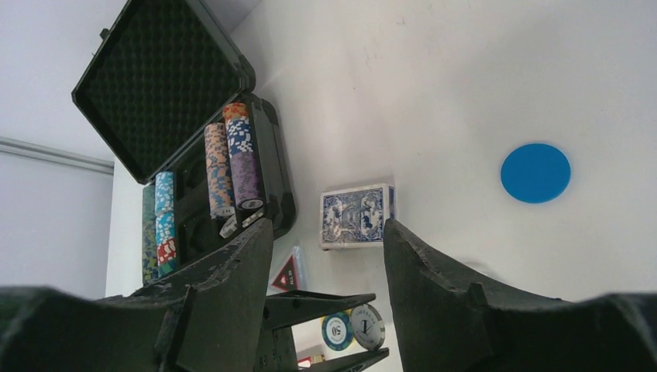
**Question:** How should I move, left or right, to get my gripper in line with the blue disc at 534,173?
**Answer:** Right.

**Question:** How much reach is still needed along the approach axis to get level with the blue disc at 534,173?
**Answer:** ~98 millimetres.

